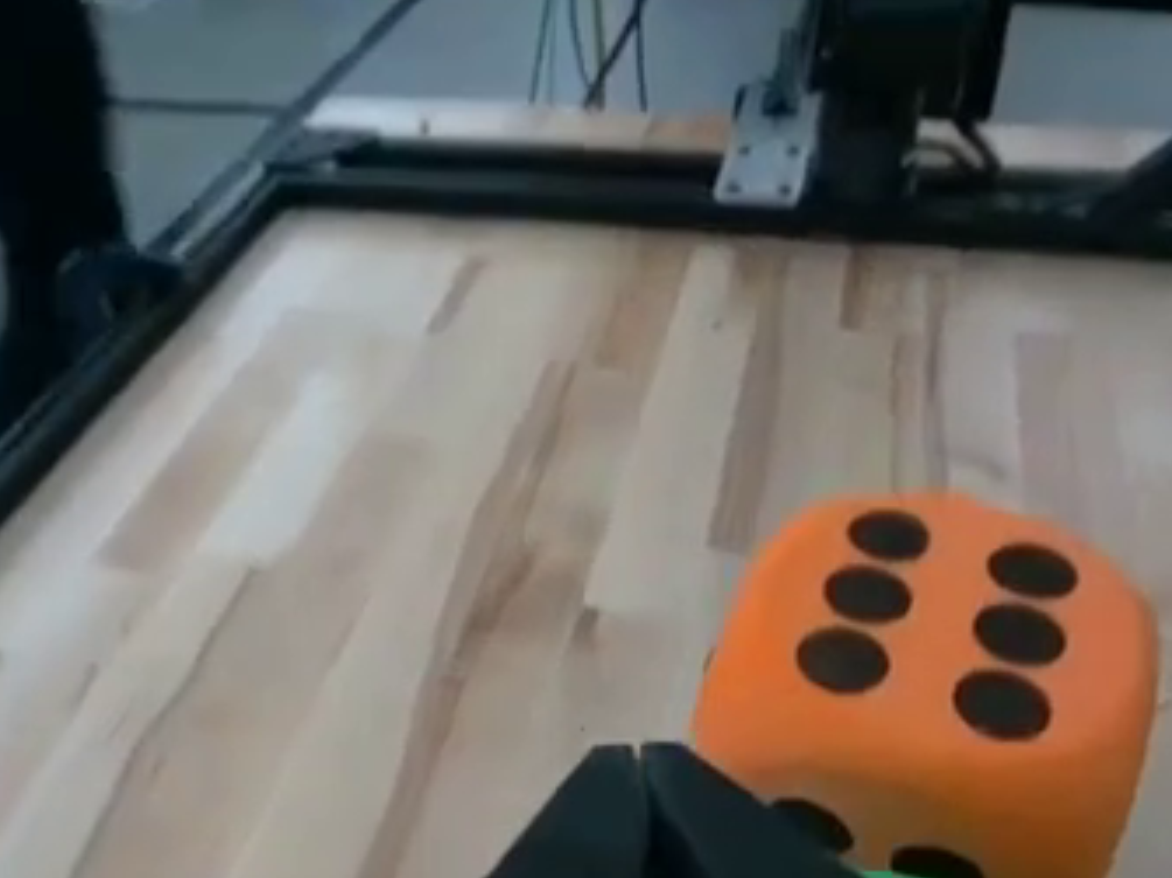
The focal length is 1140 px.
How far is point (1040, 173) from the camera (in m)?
0.671
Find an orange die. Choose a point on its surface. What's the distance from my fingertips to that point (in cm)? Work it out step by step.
Where the fingertips would meet: pixel (643, 785), depth ≈ 11.0 cm
Orange die: pixel (928, 694), depth ≈ 20.4 cm
Ahead = object depth - fingertip depth = 20.4 - 11.0 = 9.4 cm
Right of the fingertips ≈ 6.0 cm
Down from the fingertips ≈ 0.0 cm
Distance = √(ahead² + right² + down²) = √(9.4² + 6.0² + 0.0²) = 11.2 cm
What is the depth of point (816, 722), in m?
0.204
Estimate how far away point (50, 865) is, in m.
0.385
